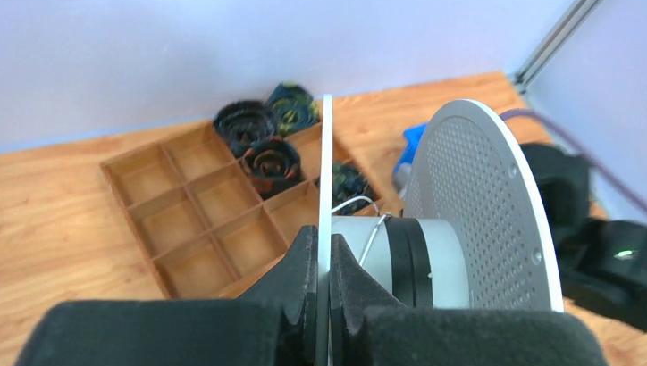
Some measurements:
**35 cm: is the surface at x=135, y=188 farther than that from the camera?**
yes

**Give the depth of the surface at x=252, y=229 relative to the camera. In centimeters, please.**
approximately 59.1 cm

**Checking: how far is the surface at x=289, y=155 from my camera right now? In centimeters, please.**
approximately 60.4 cm

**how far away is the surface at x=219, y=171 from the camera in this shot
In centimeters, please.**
approximately 59.2 cm

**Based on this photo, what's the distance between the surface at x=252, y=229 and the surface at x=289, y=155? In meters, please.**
approximately 0.127 m

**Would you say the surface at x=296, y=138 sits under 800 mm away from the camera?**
yes

